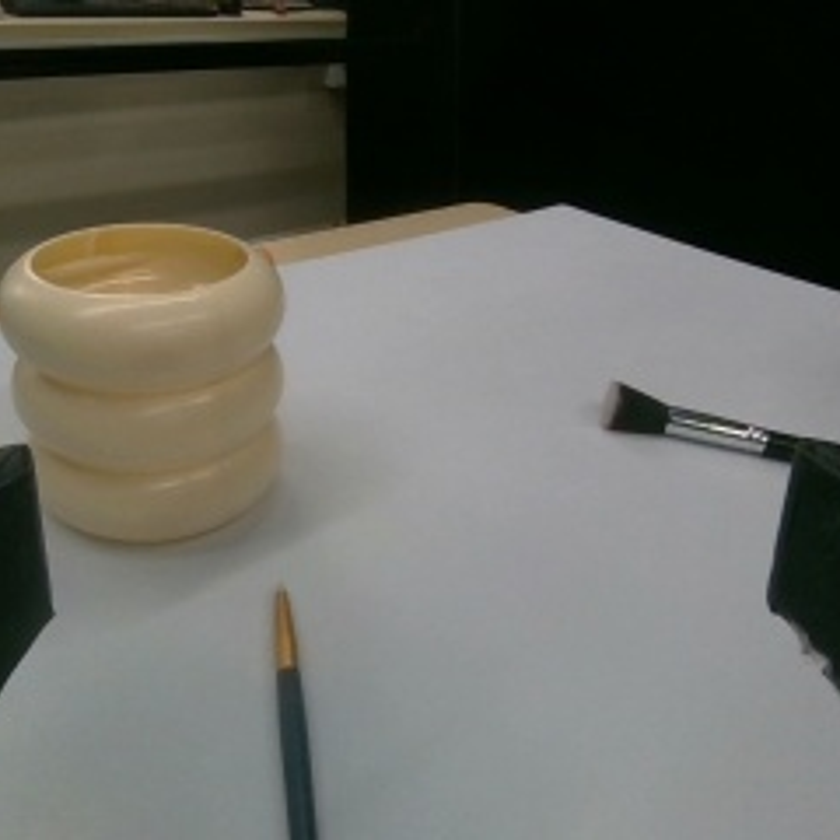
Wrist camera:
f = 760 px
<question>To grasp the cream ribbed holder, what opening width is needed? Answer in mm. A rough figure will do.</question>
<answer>approximately 97 mm</answer>
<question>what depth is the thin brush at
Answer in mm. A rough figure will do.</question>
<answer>approximately 368 mm</answer>
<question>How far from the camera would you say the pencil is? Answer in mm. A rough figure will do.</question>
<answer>approximately 236 mm</answer>
